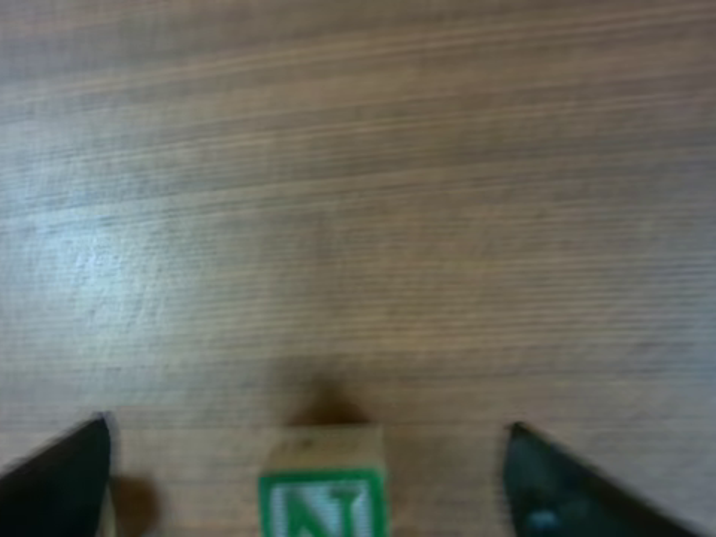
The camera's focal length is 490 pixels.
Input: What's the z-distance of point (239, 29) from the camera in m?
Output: I'd estimate 0.147 m.
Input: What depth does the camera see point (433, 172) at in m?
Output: 0.145 m or so.
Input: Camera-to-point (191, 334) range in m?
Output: I'd estimate 0.146 m.
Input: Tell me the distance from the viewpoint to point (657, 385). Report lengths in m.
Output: Looks like 0.142 m.
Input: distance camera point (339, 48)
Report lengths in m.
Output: 0.146 m, roughly.
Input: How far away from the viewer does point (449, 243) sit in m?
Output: Somewhere near 0.144 m.
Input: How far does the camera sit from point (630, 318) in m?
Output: I'd say 0.143 m.
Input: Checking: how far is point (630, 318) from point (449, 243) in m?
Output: Looks like 0.053 m.
